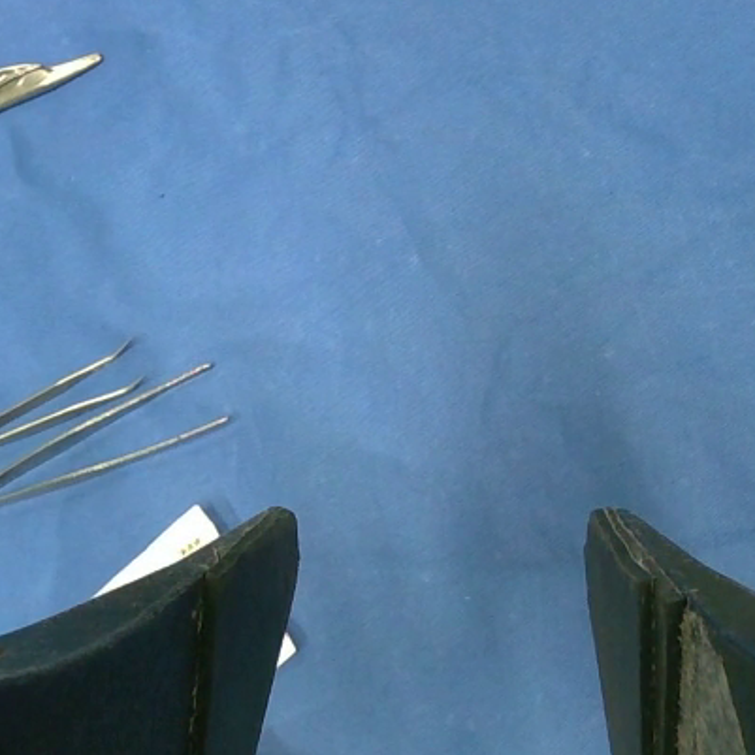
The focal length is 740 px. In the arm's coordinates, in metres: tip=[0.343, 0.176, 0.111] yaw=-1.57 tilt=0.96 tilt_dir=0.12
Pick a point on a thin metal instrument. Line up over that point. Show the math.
Thin metal instrument: pixel (16, 83)
Spot straight below the gripper: (492, 509)
Gap right in the image ≈ -0.173 m
Gap up in the image ≈ 0.151 m
Image right, in the arm's axes = (cos(yaw), sin(yaw)) = (cos(-1.57), sin(-1.57)) = (0.001, -1.000)
Image up, in the arm's axes = (-sin(yaw), cos(yaw)) = (1.000, 0.001)
Move = gap right × image right + gap up × image up = -0.173 × (0.001, -1.000) + 0.151 × (1.000, 0.001) = (0.151, 0.173) m
Target = tip + move = (0.343, 0.176) + (0.151, 0.173) = (0.494, 0.349) m
Distance to move = √(0.151² + 0.173²) = 0.230 m
Lined up before the move (within 0.02 m)? 0.230 ≥ 0.02, so no
